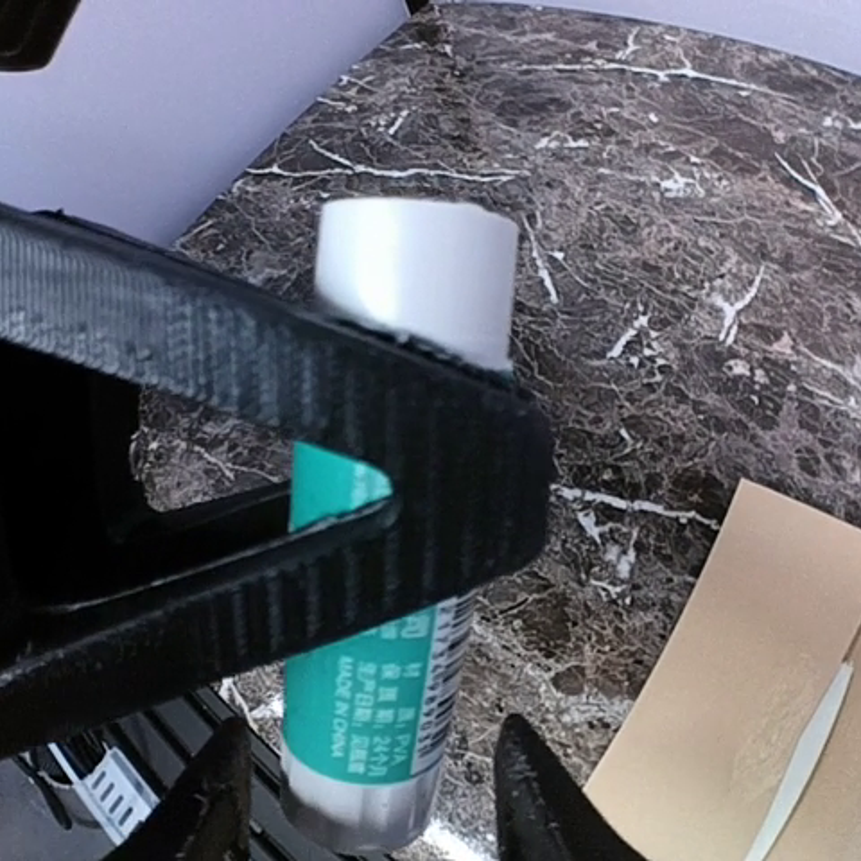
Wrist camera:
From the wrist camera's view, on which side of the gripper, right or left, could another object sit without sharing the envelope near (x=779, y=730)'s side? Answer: left
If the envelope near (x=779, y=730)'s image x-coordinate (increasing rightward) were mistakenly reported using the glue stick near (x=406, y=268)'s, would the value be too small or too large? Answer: too small
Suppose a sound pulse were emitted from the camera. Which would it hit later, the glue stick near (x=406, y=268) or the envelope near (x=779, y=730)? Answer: the envelope
